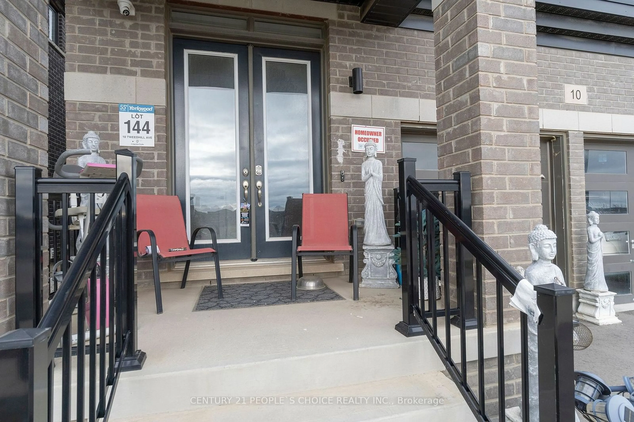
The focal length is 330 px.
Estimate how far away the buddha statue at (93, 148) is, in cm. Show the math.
Opposite edges: (91, 130), (91, 163)
Actual size ≈ 20.1 cm
Size in pixels = 163 - 130 = 33 px
Distance = focal length · actual size / size in pixels = 330 · 20.1 / 33 = 201.0 cm
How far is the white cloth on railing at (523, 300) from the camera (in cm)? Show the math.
Opposite edges: (513, 295), (540, 314)
Actual size ≈ 11.0 cm
Size in pixels = √((540 - 513)² + (314 - 295)²) = 33 px
Distance = focal length · actual size / size in pixels = 330 · 11.0 / 33 = 110.0 cm
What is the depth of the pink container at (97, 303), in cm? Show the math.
Opposite edges: (97, 278), (97, 329)
Actual size ≈ 28.4 cm
Size in pixels = 329 - 278 = 51 px
Distance = focal length · actual size / size in pixels = 330 · 28.4 / 51 = 183.8 cm
